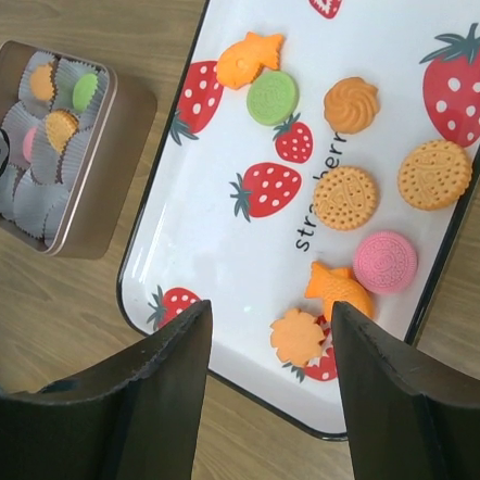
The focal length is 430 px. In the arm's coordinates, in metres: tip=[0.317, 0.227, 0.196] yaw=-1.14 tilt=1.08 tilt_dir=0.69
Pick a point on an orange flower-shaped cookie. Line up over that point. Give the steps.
Orange flower-shaped cookie: pixel (299, 337)
Spot straight below the gripper: (379, 314)
Error right in the picture ≈ -0.057 m
Error up in the picture ≈ -0.016 m
Picture right, in the arm's axes = (cos(yaw), sin(yaw)) = (cos(-1.14), sin(-1.14)) = (0.418, -0.909)
Picture up, in the arm's axes = (-sin(yaw), cos(yaw)) = (0.909, 0.418)
Move = error right × picture right + error up × picture up = -0.057 × (0.418, -0.909) + (-0.016) × (0.909, 0.418) = (-0.038, 0.045) m
Goal = tip + move = (0.317, 0.227) + (-0.038, 0.045) = (0.279, 0.272) m
Distance to move = √((-0.038)² + 0.045²) = 0.059 m
Lined up before moving (within 0.02 m)? 0.059 ≥ 0.02, so no
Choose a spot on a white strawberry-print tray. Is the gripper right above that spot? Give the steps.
White strawberry-print tray: pixel (197, 247)
Spot straight below the gripper: (379, 314)
Error right in the picture ≈ -0.156 m
Error up in the picture ≈ 0.062 m
Picture right, in the arm's axes = (cos(yaw), sin(yaw)) = (cos(-1.14), sin(-1.14)) = (0.418, -0.909)
Picture up, in the arm's axes = (-sin(yaw), cos(yaw)) = (0.909, 0.418)
Move = error right × picture right + error up × picture up = -0.156 × (0.418, -0.909) + 0.062 × (0.909, 0.418) = (-0.009, 0.168) m
Goal = tip + move = (0.317, 0.227) + (-0.009, 0.168) = (0.308, 0.395) m
Distance to move = √((-0.009)² + 0.168²) = 0.168 m
Lined up (within 0.02 m)? 0.168 ≥ 0.02, so no
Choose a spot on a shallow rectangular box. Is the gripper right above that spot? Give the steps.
Shallow rectangular box: pixel (127, 113)
Spot straight below the gripper: (379, 314)
Error right in the picture ≈ -0.210 m
Error up in the picture ≈ 0.185 m
Picture right, in the arm's axes = (cos(yaw), sin(yaw)) = (cos(-1.14), sin(-1.14)) = (0.418, -0.909)
Picture up, in the arm's axes = (-sin(yaw), cos(yaw)) = (0.909, 0.418)
Move = error right × picture right + error up × picture up = -0.210 × (0.418, -0.909) + 0.185 × (0.909, 0.418) = (0.080, 0.268) m
Goal = tip + move = (0.317, 0.227) + (0.080, 0.268) = (0.397, 0.495) m
Distance to move = √(0.080² + 0.268²) = 0.280 m
Lined up (within 0.02 m)? 0.280 ≥ 0.02, so no
